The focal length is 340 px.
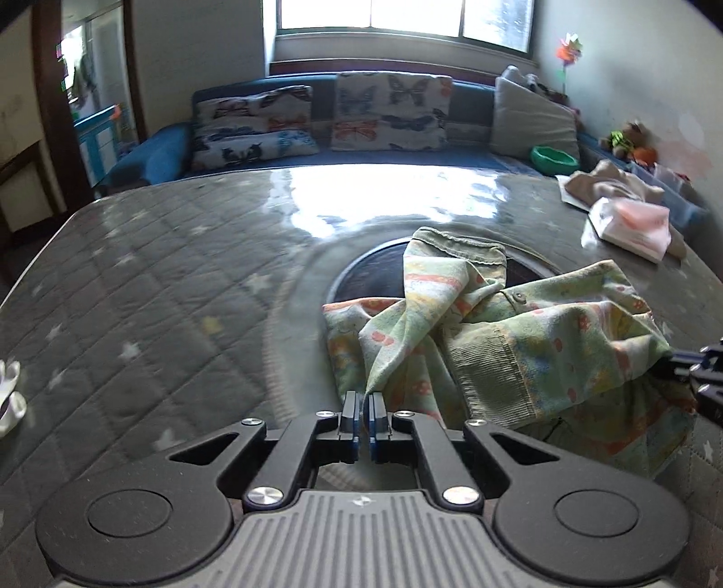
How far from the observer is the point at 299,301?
0.927 feet

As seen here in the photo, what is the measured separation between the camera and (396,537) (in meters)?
0.050

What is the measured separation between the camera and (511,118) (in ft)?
5.051

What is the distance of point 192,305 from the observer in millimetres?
273

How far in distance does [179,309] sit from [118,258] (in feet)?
0.526

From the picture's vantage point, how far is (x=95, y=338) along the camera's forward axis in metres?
0.240

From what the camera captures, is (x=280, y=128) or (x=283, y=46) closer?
(x=280, y=128)

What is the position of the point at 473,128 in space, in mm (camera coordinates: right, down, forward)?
(635, -1097, 1650)

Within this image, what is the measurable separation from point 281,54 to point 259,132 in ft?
3.258

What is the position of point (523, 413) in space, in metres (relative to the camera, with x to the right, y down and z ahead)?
(0.089, 0.053, 0.167)

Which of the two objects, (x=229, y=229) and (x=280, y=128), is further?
(x=280, y=128)

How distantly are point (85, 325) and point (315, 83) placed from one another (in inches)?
67.26

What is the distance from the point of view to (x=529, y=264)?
337 mm

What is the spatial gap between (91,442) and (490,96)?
2.182 m

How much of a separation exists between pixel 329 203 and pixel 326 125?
1.444 meters

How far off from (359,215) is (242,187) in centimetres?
19.3

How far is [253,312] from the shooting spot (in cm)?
27.0

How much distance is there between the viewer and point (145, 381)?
0.214 meters

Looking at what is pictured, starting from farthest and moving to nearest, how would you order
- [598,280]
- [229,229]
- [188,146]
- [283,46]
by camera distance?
1. [283,46]
2. [188,146]
3. [229,229]
4. [598,280]

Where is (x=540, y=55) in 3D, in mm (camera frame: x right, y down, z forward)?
(1487, -2209, 1875)

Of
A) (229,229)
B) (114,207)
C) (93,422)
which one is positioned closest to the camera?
(93,422)

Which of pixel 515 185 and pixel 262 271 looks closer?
pixel 262 271

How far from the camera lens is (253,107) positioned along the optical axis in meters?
1.385
